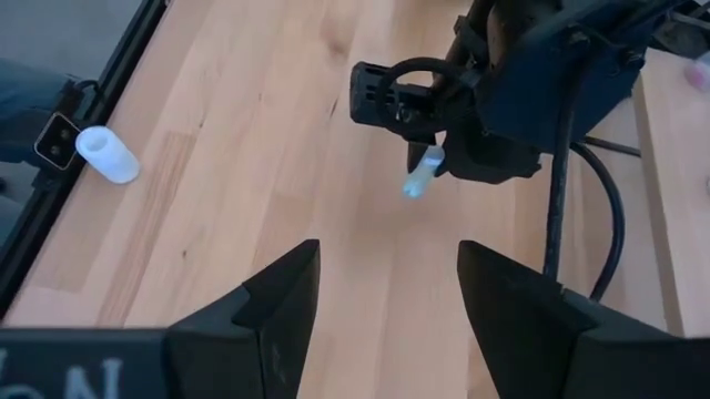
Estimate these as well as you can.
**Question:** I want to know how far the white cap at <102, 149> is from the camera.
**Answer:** 32.1 centimeters.

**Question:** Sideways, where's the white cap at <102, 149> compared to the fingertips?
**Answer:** 23.9 centimeters left.

